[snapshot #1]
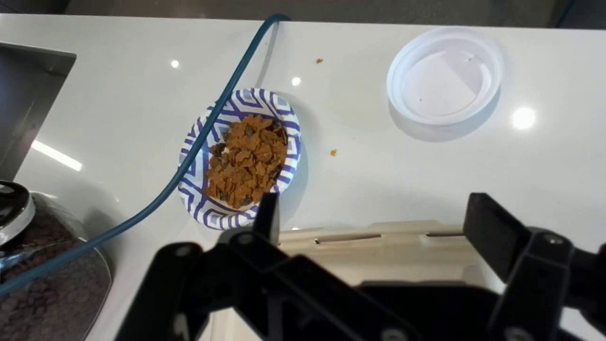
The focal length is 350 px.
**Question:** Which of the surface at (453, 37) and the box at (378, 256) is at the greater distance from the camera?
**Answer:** The surface at (453, 37).

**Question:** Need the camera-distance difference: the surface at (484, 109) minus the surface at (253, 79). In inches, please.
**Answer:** -5.3 in.

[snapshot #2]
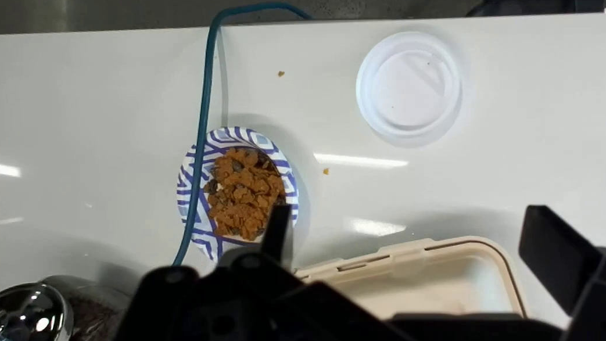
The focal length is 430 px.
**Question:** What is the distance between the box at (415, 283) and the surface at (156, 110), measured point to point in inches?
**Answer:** 14.6 in.

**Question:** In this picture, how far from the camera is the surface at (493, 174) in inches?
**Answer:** 14.1 in.

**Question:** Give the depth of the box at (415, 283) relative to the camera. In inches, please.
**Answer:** 13.1 in.

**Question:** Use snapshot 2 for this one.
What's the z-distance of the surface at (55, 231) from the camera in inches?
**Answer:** 25.4 in.

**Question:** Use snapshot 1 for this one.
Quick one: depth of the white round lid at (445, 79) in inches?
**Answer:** 12.1 in.

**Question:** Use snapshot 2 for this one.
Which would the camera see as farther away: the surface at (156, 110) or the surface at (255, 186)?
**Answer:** The surface at (156, 110).

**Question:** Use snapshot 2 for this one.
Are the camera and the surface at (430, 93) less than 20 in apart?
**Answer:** Yes.

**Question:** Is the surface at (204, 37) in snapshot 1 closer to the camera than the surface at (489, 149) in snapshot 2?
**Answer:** No.

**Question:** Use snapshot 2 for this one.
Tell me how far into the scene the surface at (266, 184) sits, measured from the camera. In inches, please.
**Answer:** 17.5 in.

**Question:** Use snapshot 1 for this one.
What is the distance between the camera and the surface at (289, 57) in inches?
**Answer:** 15.8 in.

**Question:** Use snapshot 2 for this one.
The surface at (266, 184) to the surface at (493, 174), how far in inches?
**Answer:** 8.6 in.

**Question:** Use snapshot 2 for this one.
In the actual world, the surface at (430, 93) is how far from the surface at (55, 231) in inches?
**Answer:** 22.3 in.

